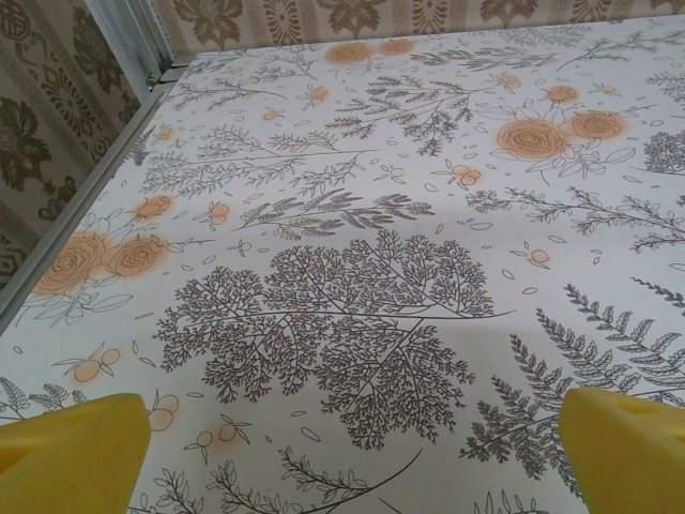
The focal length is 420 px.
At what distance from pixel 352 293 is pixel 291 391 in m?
0.053

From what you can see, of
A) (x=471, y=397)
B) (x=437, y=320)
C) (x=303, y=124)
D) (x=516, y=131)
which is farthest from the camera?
(x=303, y=124)

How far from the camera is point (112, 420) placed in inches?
3.22

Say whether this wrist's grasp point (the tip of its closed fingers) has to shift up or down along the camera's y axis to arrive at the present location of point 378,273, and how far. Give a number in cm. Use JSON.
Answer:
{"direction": "up", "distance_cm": 2.7}

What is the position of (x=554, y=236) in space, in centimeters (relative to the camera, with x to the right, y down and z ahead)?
(10.3, -1.1, 20.4)

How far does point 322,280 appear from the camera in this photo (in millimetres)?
205

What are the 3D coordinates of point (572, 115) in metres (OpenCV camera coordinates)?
(0.144, -0.091, 0.264)

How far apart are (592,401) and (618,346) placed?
10.2 centimetres

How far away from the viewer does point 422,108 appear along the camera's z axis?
0.289m

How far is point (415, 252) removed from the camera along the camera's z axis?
20.9 cm

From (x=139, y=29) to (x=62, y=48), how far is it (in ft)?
0.273

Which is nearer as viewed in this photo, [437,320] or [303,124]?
[437,320]

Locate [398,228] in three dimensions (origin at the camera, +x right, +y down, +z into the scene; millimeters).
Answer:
(28, -15, 221)

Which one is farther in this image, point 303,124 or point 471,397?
point 303,124

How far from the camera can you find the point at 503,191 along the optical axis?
22.8 centimetres

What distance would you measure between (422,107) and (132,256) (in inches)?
8.25

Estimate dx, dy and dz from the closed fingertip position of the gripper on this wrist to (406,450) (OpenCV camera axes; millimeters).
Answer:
(20, 36, 57)

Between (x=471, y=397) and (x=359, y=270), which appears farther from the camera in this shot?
(x=359, y=270)

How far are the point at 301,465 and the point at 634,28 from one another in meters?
0.393

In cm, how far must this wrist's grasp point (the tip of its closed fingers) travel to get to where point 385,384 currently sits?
7.7

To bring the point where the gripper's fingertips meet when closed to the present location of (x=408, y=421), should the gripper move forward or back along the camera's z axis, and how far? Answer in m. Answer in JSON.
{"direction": "forward", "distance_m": 0.064}

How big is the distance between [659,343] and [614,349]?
1.8 cm

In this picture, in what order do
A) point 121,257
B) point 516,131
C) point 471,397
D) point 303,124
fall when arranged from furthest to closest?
point 303,124 → point 516,131 → point 121,257 → point 471,397

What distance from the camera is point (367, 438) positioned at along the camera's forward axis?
0.155 metres

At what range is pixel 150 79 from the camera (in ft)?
1.413

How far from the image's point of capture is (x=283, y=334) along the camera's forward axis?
188mm

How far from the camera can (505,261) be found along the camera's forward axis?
0.198m
